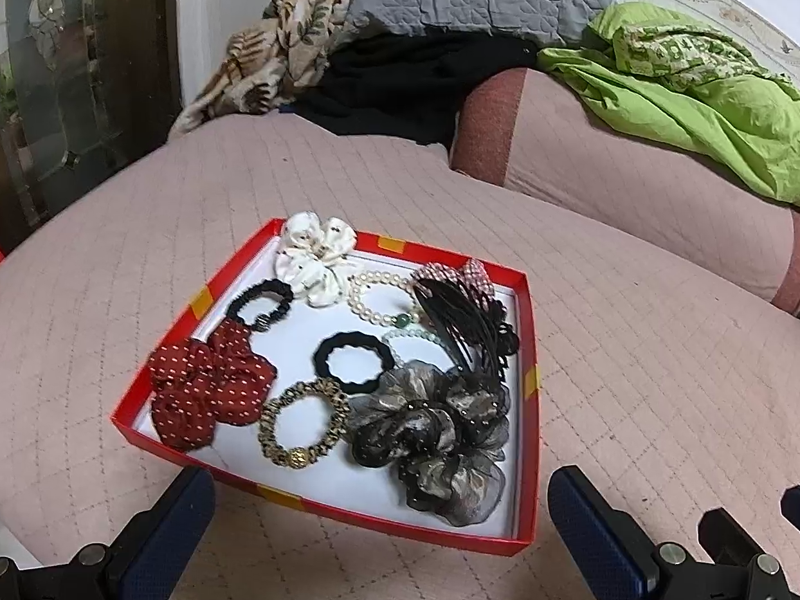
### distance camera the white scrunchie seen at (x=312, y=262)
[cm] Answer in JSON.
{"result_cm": 31.9}

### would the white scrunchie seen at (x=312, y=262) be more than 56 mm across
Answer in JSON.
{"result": true}

